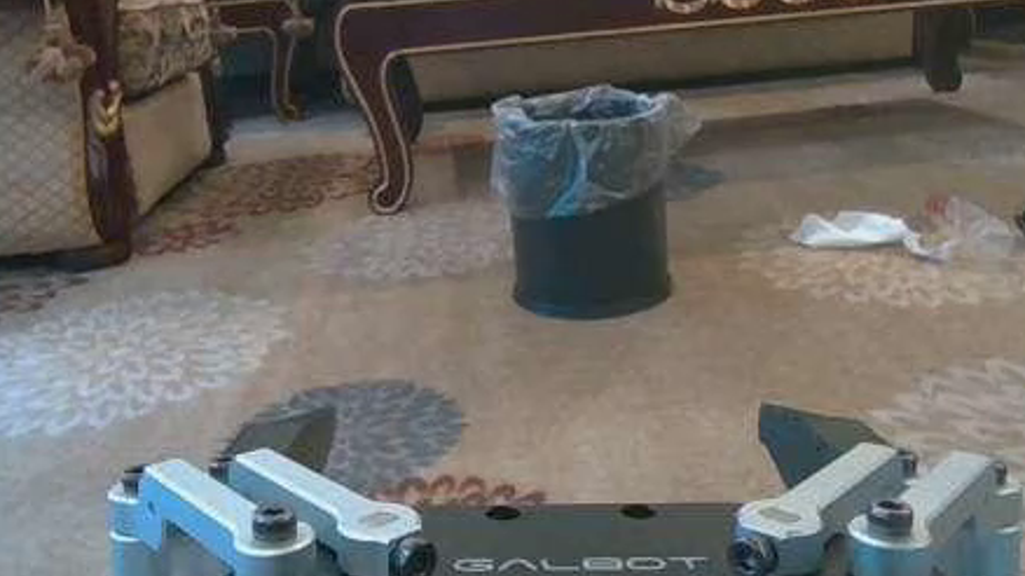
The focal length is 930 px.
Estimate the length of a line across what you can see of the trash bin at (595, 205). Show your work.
Real span ≈ 33.8 cm
Edges: (595, 87), (595, 317)
Span in pixels = 317 - 87 = 230 px
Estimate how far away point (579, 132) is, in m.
1.160
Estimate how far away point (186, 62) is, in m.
1.992
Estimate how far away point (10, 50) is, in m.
1.503
